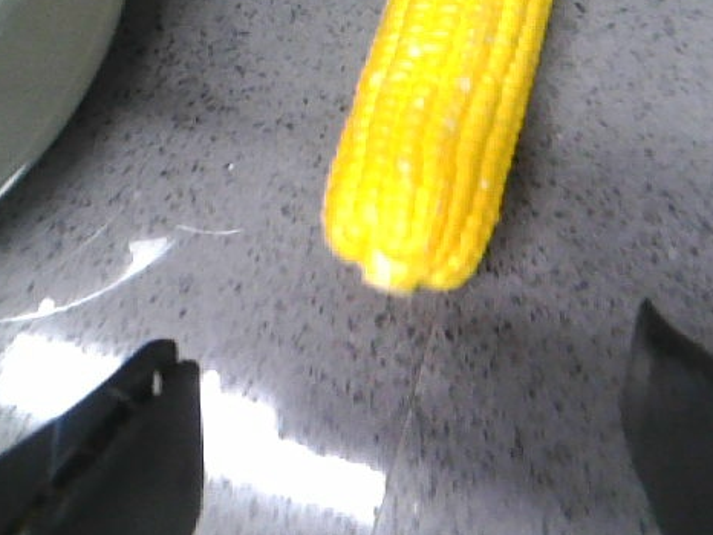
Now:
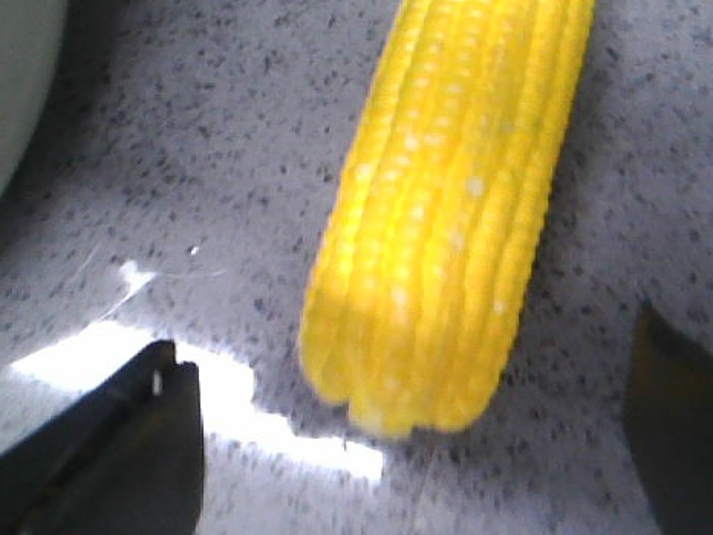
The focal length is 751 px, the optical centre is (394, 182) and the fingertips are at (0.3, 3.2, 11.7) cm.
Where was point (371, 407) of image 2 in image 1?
[381, 258]
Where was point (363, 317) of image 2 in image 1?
[375, 185]
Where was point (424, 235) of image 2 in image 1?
[424, 121]
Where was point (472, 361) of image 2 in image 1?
[462, 225]
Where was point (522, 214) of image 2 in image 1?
[502, 112]
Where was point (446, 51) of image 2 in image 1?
out of view
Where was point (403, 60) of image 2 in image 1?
out of view
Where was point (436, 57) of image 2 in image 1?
out of view
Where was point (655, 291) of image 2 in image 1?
[617, 198]
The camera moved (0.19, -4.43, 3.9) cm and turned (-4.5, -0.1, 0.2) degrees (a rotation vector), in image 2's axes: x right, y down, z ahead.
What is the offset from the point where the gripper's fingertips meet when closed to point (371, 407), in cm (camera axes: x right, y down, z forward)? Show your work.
Match in image 1: (381, 258)
Lens distortion: small
With the camera's turn undone = (381, 258) rotated by (4.5, 0.1, -0.2) degrees = (383, 199)
Shift in y = 199 - 407 = -208 px
Pixels from centre = 199 - 182 = 17 px
Depth = (focal length · move down - pixels from centre · move ahead) / shift = (751 · (-4.43) - 17 · 3.9) / (-208) = (-3326.93 - 66.3) / (-208) = -3393.23 / (-208) = 16.3 cm
Right of the camera = (x - centre x) · depth / focal length = (371 - 394) · 16.3 / 751 = -0.5 cm
Down from the camera = (y - centre y) · depth / focal length = (407 - 182) · 16.3 / 751 = 4.9 cm
From the fingertips = (right, down, depth) - fingertips = (-0.5, 4.9, 16.3) - (0.3, 3.2, 11.7) = (-0.8, 1.7, 4.6) cm
Would the fingertips close on that exact spot? no
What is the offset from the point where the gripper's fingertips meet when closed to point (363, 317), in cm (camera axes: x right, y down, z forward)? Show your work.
Match in image 1: (375, 185)
Lens distortion: small
With the camera's turn undone = (375, 185) rotated by (4.5, 0.1, -0.2) degrees = (376, 126)
Shift in y = 126 - 317 = -191 px
Pixels from centre = 126 - 182 = -56 px
Depth = (focal length · move down - pixels from centre · move ahead) / shift = (751 · (-4.43) - (-56) · 3.9) / (-191) = (-3326.93 - (-218.4)) / (-191) = -3108.53 / (-191) = 16.3 cm
Right of the camera = (x - centre x) · depth / focal length = (363 - 394) · 16.3 / 751 = -0.7 cm
Down from the camera = (y - centre y) · depth / focal length = (317 - 182) · 16.3 / 751 = 2.9 cm
From the fingertips = (right, down, depth) - fingertips = (-0.7, 2.9, 16.3) - (0.3, 3.2, 11.7) = (-1.0, -0.3, 4.6) cm
Would the fingertips close on that exact spot? no
